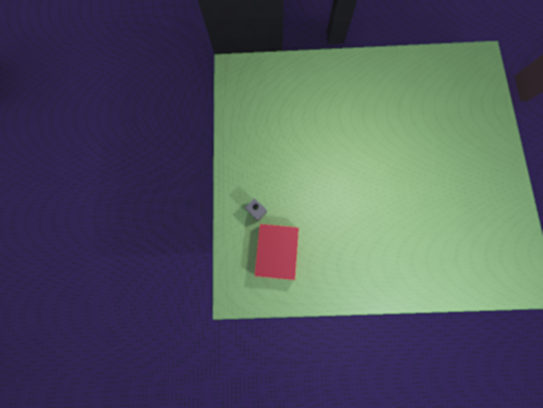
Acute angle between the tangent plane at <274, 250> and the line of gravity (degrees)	90
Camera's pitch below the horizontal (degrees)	79
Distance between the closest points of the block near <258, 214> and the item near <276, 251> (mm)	17
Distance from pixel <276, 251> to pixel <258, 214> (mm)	144
